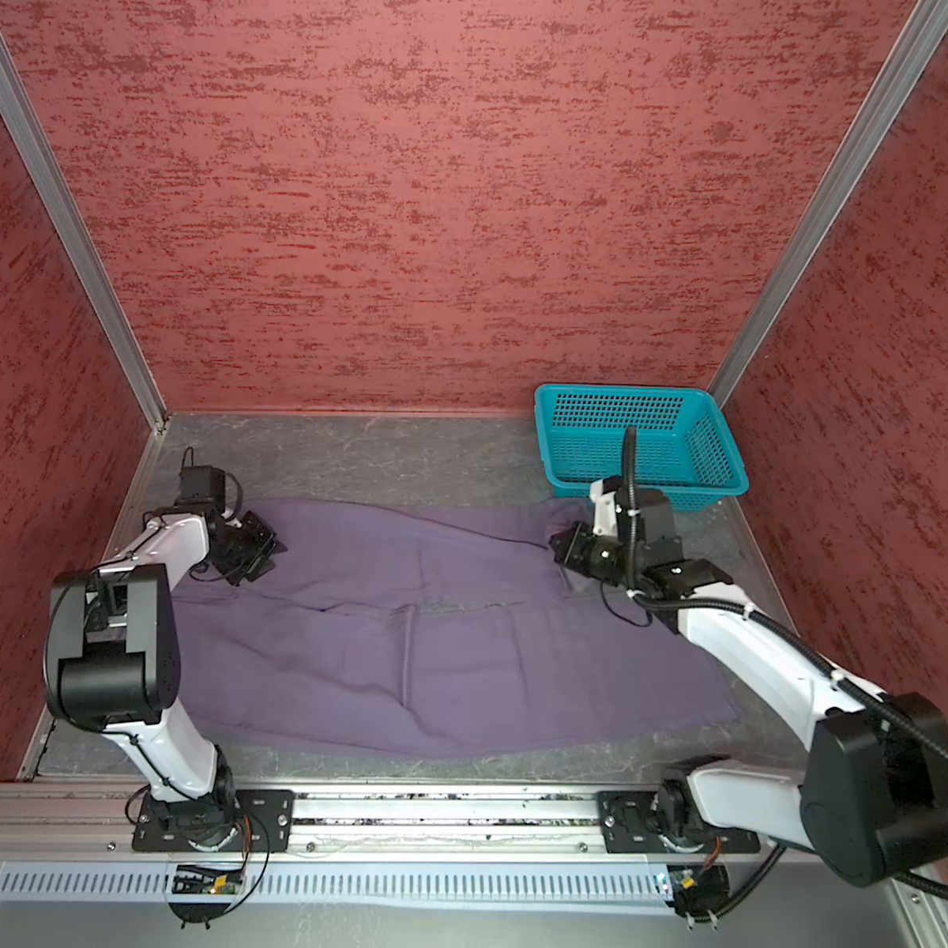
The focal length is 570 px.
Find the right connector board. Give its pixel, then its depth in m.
(700, 893), 0.717 m
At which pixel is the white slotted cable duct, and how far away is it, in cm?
(10, 882), 71.5 cm
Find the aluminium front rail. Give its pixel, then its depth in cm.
(16, 821), 76.4 cm
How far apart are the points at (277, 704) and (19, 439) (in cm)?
54.3
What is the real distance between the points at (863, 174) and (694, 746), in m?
0.877
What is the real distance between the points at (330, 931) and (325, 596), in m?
0.440
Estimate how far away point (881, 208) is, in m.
0.818
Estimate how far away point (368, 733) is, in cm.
81.8
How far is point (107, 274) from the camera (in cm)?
101.6
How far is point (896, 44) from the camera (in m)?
0.757
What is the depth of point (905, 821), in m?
0.422
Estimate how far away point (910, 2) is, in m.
0.727
